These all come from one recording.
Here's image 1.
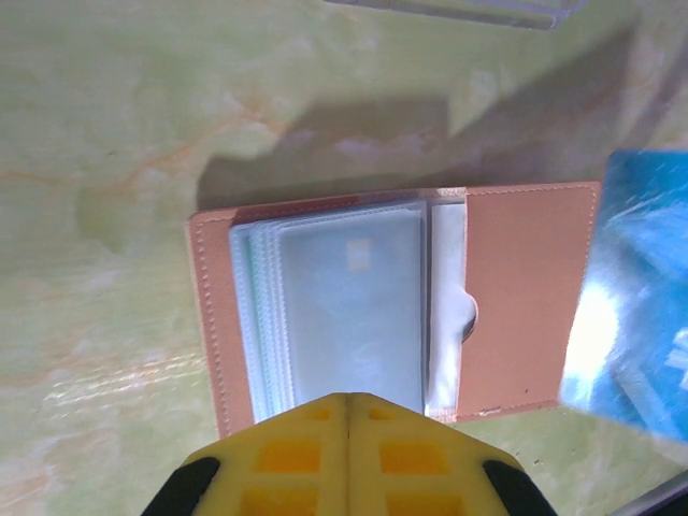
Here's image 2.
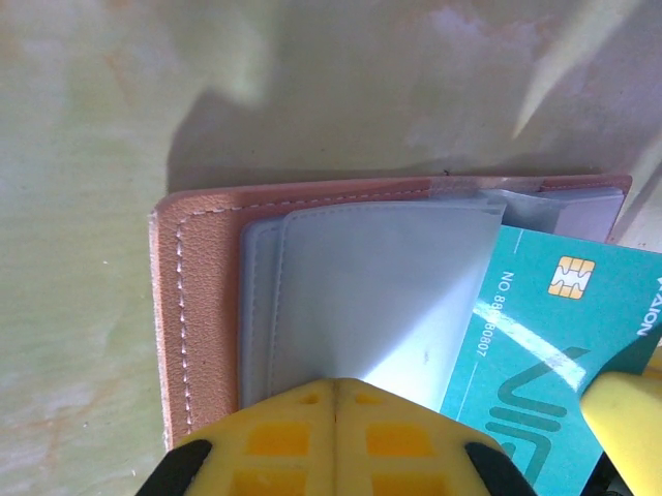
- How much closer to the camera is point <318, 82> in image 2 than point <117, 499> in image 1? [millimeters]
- 76 millimetres
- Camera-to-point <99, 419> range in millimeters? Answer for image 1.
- 136 millimetres
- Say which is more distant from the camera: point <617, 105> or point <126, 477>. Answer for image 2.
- Point <617, 105>
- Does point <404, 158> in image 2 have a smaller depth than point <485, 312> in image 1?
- Yes
